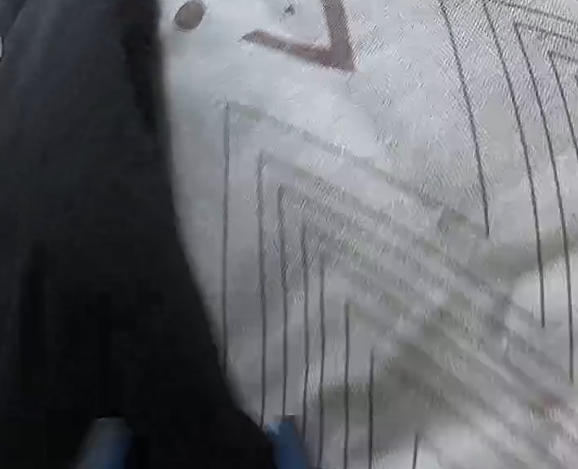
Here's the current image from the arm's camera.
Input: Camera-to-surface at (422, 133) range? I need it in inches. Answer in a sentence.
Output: The depth is 4.8 inches.
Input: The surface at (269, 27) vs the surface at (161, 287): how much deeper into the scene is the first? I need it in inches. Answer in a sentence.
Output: It's 1.1 inches deeper.
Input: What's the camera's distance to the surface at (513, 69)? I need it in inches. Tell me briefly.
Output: Depth: 4.5 inches.
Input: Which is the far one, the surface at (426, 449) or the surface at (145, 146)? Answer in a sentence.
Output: The farther one is the surface at (145, 146).
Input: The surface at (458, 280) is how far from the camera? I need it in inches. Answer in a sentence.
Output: I'd say 4.2 inches.
